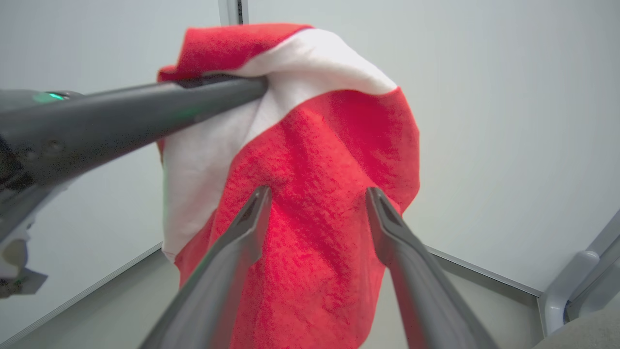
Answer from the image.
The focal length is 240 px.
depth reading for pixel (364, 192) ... 0.121 m.
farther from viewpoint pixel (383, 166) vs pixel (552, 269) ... Pixel (552, 269).
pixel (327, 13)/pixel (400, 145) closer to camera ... Pixel (400, 145).
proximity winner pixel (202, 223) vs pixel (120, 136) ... Pixel (120, 136).
